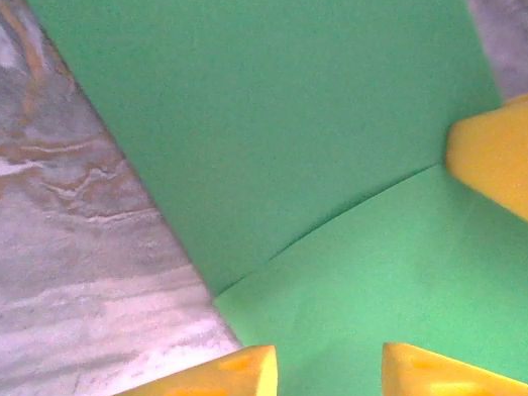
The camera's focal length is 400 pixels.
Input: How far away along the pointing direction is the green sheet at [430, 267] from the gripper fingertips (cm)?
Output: 5.8 cm or so.
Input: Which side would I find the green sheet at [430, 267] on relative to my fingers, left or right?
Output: For the green sheet at [430, 267], it's right.
